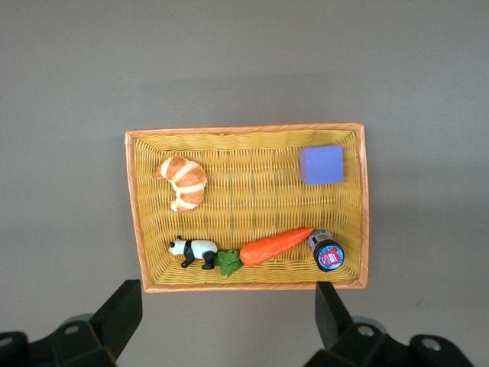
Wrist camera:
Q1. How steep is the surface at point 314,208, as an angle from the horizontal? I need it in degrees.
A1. 1

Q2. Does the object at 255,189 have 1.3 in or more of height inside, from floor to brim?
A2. Yep.

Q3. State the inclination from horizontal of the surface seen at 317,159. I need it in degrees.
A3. 1

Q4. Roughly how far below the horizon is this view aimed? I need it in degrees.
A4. 83

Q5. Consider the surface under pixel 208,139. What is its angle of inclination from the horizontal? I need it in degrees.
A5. 63

